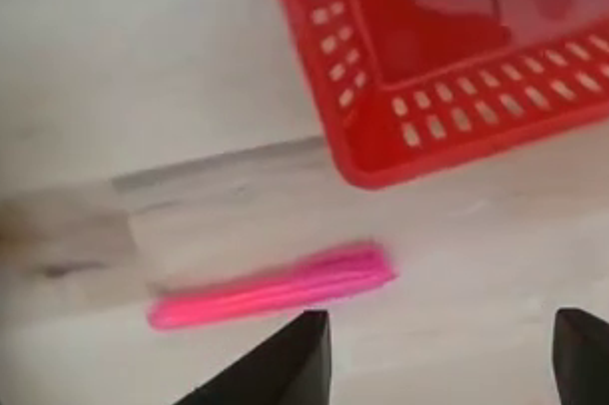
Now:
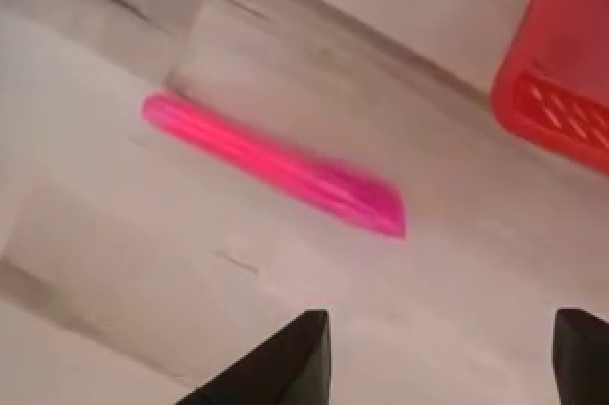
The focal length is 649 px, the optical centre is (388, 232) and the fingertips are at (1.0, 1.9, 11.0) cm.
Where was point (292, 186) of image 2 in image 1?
[295, 299]
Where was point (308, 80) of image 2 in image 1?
[250, 216]
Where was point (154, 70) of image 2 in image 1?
[138, 293]
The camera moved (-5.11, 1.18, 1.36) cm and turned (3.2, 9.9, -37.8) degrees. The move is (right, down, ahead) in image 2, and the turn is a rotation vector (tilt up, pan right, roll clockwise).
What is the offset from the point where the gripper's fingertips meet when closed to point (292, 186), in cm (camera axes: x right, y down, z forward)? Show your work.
Match in image 1: (295, 299)
Lens distortion: small
With the camera's turn undone = (295, 299) rotated by (-3.2, -9.9, 37.8) degrees = (149, 225)
Shift in x = 149 - 292 = -143 px
Pixels from centre = 149 - 388 = -239 px
Depth = (focal length · move right - pixels from centre · move ahead) / shift = (649 · (-5.11) - (-239) · 1.36) / (-143) = (-3316.39 - (-325.04)) / (-143) = -2991.35 / (-143) = 20.9 cm
Right of the camera = (x - centre x) · depth / focal length = (292 - 388) · 20.9 / 649 = -3.1 cm
Down from the camera = (y - centre y) · depth / focal length = (186 - 232) · 20.9 / 649 = -1.5 cm
Offset = (right, down, depth) - fingertips = (-3.1, -1.5, 20.9) - (1.0, 1.9, 11.0) = (-4.1, -3.4, 9.9) cm
Between the fingers? no
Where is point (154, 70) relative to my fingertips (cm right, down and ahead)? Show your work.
Match in image 1: (138, 293)
Lens distortion: small
With the camera's turn undone = (138, 293) rotated by (-3.2, -9.9, 37.8) degrees = (12, 115)
Shift in x = 12 - 154 = -142 px
Pixels from centre = 12 - 388 = -376 px
Depth = (focal length · move right - pixels from centre · move ahead) / shift = (649 · (-5.11) - (-376) · 1.36) / (-142) = (-3316.39 - (-511.36)) / (-142) = -2805.03 / (-142) = 19.8 cm
Right of the camera = (x - centre x) · depth / focal length = (154 - 388) · 19.8 / 649 = -7.1 cm
Down from the camera = (y - centre y) · depth / focal length = (70 - 232) · 19.8 / 649 = -4.9 cm
Offset = (right, down, depth) - fingertips = (-7.1, -4.9, 19.8) - (1.0, 1.9, 11.0) = (-8.1, -6.8, 8.8) cm
Between the fingers? no
